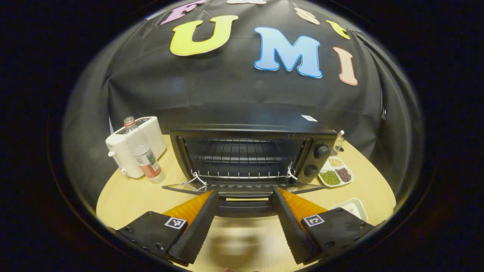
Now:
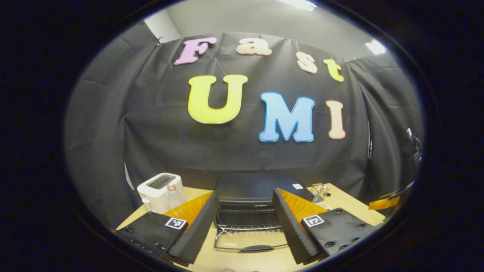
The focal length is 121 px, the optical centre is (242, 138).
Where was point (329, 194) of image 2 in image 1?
[342, 149]
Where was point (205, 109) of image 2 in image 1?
[188, 43]
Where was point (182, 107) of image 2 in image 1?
[164, 49]
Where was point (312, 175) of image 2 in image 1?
[322, 119]
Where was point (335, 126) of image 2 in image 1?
[346, 71]
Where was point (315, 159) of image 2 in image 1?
[325, 102]
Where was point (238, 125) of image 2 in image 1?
[227, 54]
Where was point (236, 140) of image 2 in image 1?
[225, 70]
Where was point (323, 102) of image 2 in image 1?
[330, 47]
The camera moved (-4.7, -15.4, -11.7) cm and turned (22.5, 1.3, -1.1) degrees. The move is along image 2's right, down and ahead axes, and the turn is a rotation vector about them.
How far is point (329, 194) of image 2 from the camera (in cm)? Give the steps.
Match in image 1: (342, 149)
Lens distortion: too large to triangulate
Depth by eye ~ 52.5 cm
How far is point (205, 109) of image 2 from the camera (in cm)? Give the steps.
Match in image 1: (188, 43)
Lens distortion: too large to triangulate
Depth by eye ~ 63.1 cm
